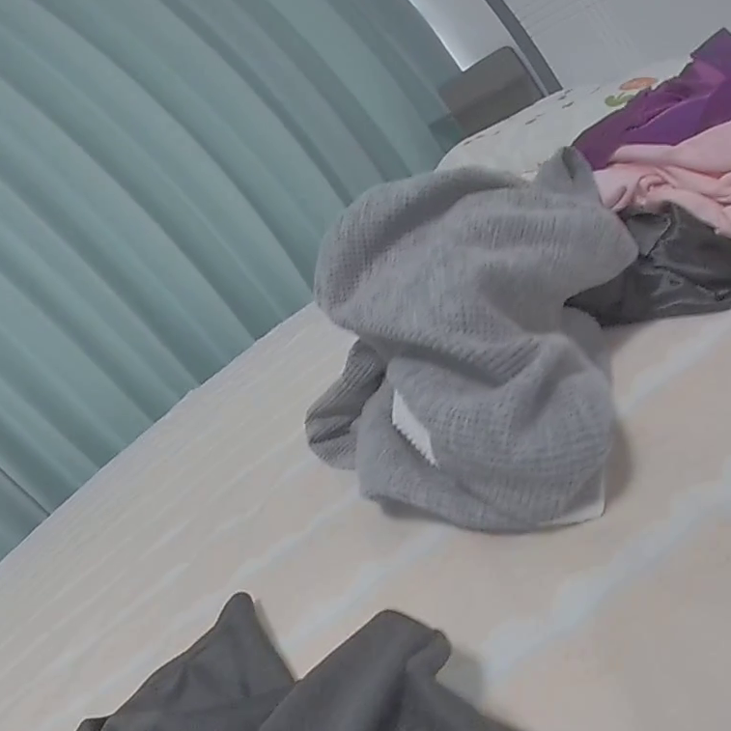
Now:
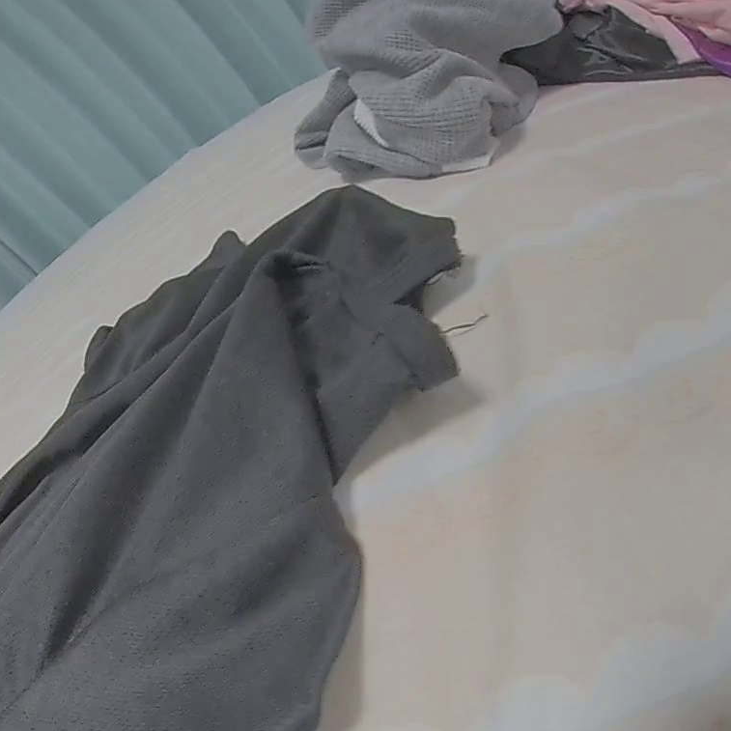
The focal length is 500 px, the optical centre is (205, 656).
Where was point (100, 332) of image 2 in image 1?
[87, 730]
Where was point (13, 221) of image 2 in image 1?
[21, 457]
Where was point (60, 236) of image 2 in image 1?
[67, 472]
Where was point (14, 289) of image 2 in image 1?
[24, 523]
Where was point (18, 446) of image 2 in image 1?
out of view
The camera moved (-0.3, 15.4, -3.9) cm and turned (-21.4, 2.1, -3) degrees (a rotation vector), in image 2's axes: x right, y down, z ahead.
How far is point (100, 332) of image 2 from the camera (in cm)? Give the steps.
Same point in image 1: (87, 730)
Lens distortion: too large to triangulate
Depth by eye ≈ 29.6 cm
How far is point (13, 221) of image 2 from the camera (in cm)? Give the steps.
Same point in image 1: (21, 457)
Lens distortion: too large to triangulate
Depth by eye ≈ 108.7 cm
